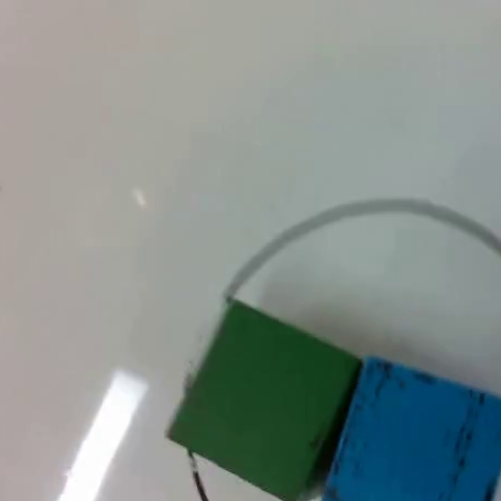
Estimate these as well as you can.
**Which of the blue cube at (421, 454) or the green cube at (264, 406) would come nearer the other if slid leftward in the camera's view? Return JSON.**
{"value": "the blue cube"}

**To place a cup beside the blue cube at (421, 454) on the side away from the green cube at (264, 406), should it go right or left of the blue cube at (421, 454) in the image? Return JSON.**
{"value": "right"}

